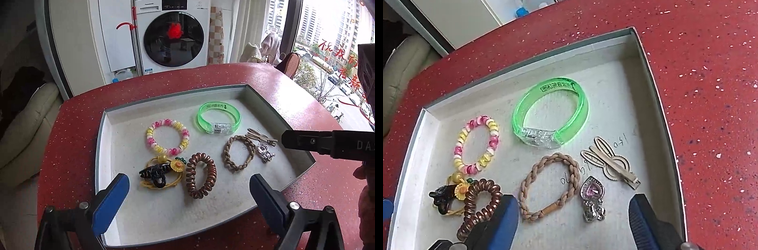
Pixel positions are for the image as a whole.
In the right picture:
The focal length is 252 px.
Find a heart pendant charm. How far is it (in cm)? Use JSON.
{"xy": [593, 198], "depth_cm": 17.7}
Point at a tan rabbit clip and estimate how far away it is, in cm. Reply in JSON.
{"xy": [612, 163], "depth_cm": 18.5}
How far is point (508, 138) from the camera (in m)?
0.25
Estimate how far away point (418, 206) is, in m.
0.26
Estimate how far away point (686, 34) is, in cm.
22.9
